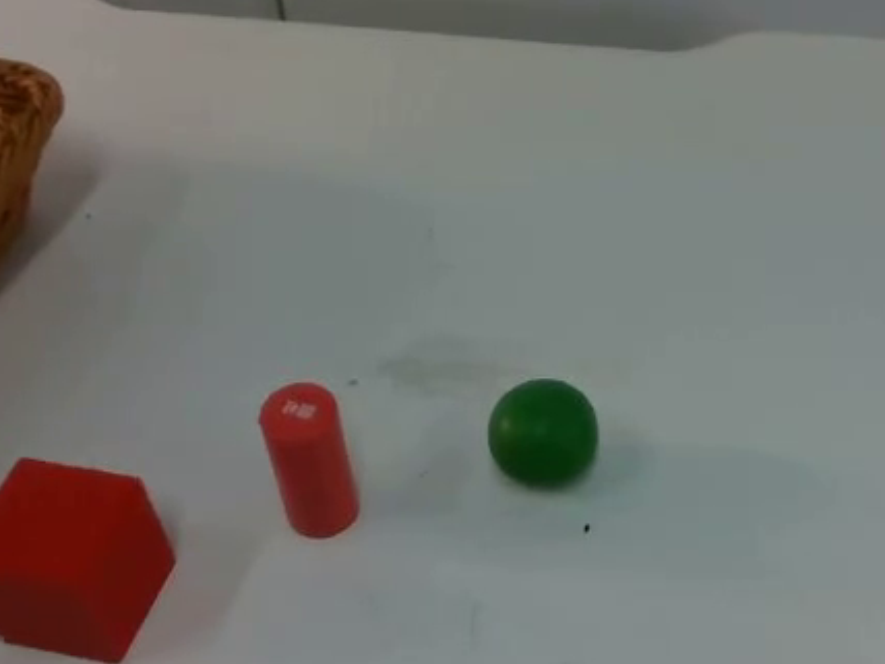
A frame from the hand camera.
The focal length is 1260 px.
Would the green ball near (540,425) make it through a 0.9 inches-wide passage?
no
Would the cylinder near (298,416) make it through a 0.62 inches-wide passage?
no
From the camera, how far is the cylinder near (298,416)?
17.7 inches
